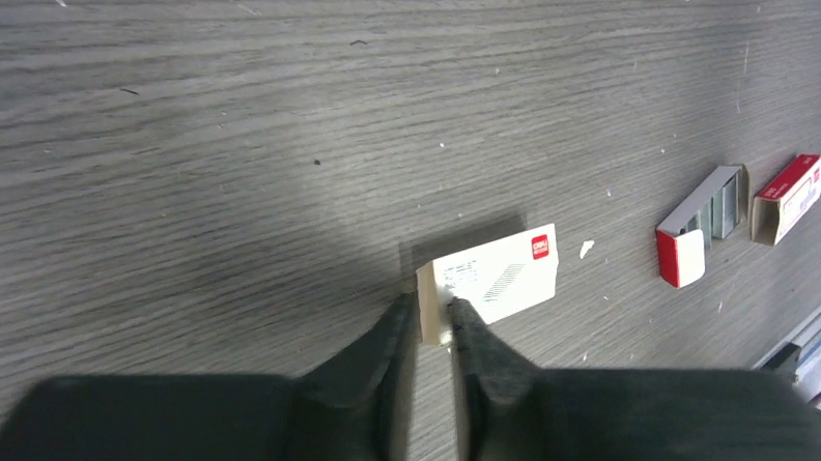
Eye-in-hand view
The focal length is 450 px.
- Checking alignment with the staple box located at [789, 196]: does the arm go left or right?
- right
- Along the viewing direction, how far away is the staple box located at [789, 196]?
- 30.1 cm
